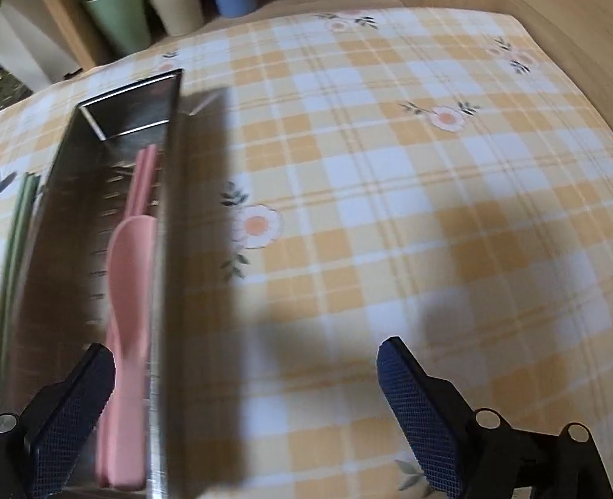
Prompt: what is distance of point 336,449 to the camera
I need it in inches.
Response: The depth is 5.8 inches.

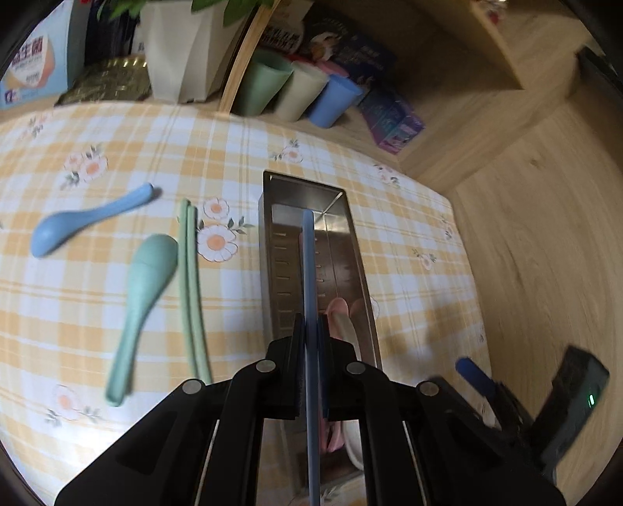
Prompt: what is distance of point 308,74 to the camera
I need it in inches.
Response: The depth is 12.7 inches.

